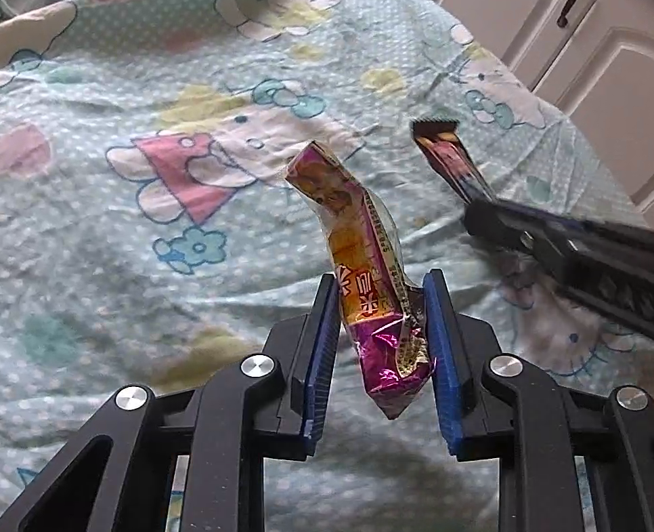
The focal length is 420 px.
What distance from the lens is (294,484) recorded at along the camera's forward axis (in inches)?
4.91

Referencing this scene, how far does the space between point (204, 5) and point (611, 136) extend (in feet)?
2.442

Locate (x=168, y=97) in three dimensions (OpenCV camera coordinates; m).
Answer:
(-0.084, -0.082, 0.191)

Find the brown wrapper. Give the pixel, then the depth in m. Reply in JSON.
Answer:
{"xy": [445, 152], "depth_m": 0.196}

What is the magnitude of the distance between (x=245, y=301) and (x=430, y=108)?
17.9cm

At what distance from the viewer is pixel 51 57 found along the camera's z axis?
0.574 ft

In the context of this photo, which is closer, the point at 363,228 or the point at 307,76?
the point at 363,228

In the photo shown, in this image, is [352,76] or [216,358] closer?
[216,358]

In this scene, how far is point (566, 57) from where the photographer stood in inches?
24.71

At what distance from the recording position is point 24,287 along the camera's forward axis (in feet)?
0.400

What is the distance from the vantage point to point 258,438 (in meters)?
0.071

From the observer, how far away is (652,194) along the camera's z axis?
603 millimetres

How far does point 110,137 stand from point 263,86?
9.1cm

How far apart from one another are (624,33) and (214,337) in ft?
2.591

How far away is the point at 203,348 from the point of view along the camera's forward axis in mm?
136

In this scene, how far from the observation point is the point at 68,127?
0.156m

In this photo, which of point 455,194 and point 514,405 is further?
point 455,194

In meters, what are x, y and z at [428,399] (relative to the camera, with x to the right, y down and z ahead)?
(0.037, 0.052, 0.151)

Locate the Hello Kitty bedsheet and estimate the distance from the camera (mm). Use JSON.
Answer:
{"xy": [73, 166], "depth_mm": 146}
